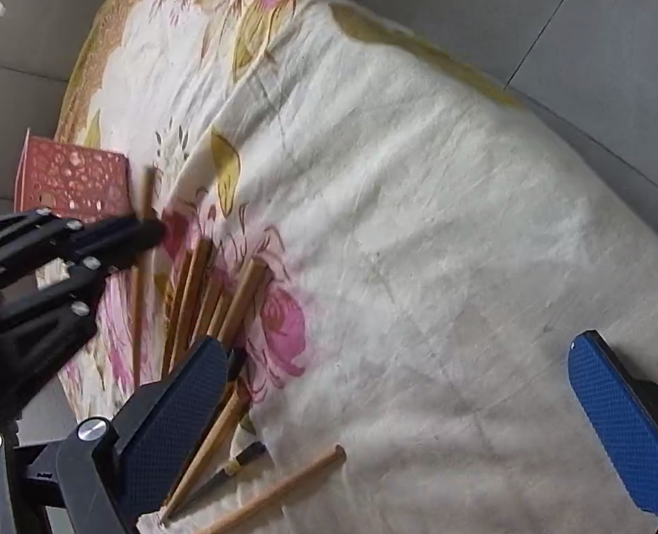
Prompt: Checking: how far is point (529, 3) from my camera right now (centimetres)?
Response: The camera is 39.0 cm from point (529, 3).

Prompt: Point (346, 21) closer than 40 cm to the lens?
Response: yes

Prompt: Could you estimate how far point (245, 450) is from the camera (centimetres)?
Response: 21.4 cm or so.

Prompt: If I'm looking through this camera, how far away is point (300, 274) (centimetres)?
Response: It's 18.4 cm away.

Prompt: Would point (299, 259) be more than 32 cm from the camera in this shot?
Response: no

